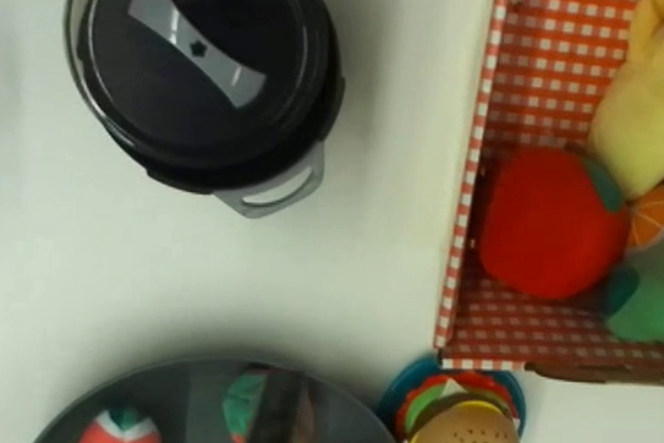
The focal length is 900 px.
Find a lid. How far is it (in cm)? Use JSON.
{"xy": [201, 36], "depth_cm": 37.3}
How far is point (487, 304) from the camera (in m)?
0.49
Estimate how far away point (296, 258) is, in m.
0.53
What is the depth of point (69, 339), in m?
0.53
